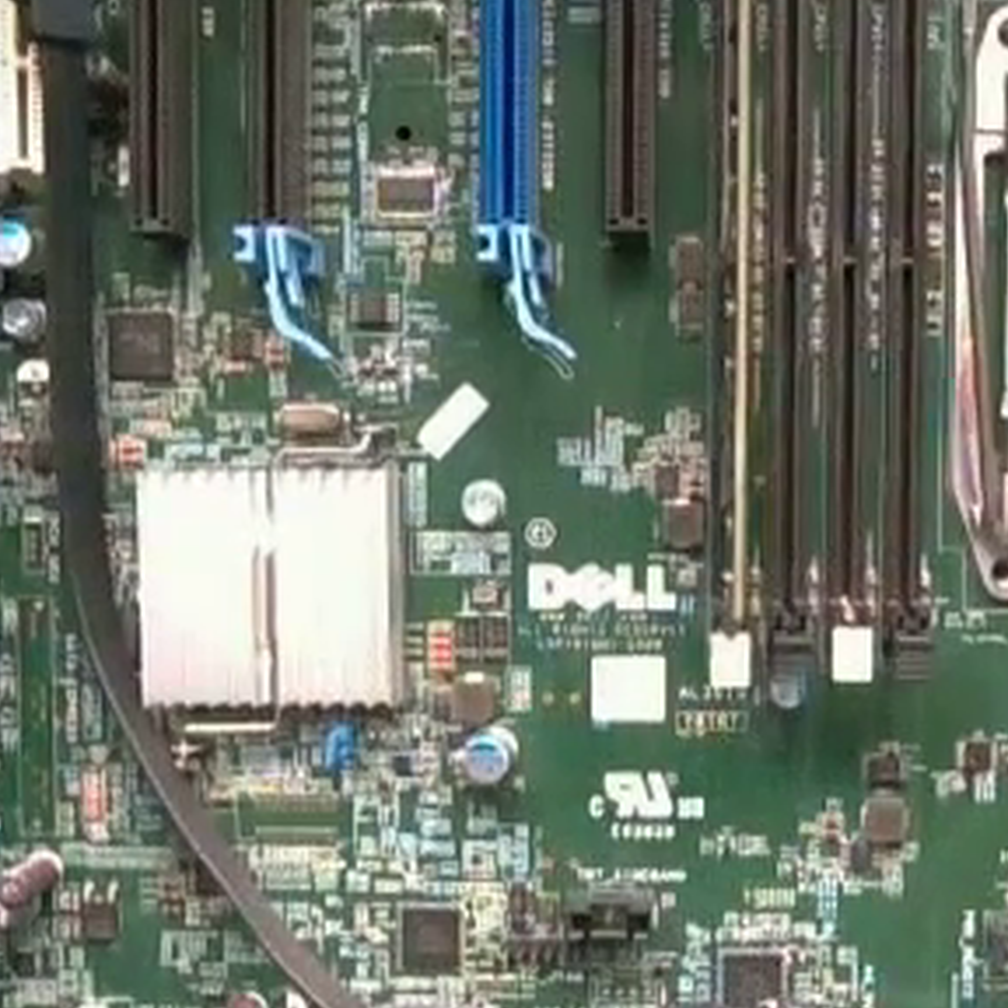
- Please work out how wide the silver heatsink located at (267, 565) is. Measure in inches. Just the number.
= 2
